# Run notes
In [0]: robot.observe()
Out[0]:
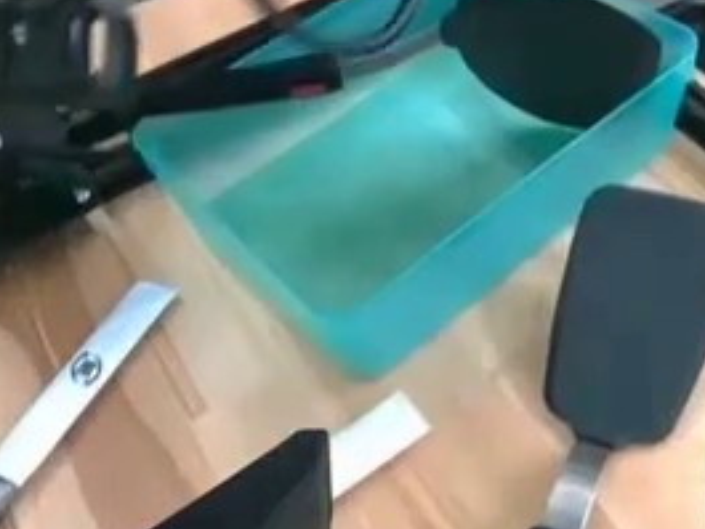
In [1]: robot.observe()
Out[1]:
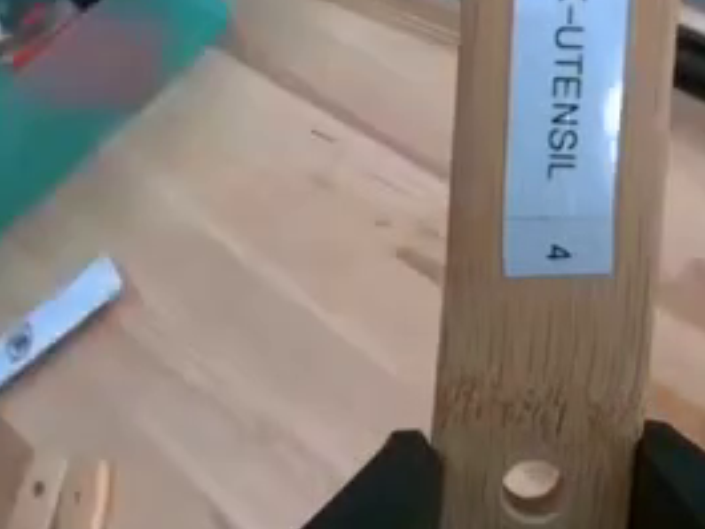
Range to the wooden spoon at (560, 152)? 0.092 m
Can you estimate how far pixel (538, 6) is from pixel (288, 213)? 0.356 m
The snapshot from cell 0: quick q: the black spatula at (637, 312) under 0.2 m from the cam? No
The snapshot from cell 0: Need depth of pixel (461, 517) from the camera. 0.369 m
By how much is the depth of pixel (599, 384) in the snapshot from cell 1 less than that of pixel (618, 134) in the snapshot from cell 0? 0.335 m
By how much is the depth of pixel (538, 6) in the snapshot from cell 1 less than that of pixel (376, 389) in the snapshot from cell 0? 0.330 m
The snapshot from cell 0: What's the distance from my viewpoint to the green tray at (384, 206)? 0.498 m
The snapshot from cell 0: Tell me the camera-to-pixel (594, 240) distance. 0.404 m
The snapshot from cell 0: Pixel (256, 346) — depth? 0.451 m
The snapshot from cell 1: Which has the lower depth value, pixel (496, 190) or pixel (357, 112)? Pixel (496, 190)
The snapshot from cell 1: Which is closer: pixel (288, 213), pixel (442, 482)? Pixel (442, 482)
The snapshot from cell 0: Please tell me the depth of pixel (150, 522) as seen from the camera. 0.400 m
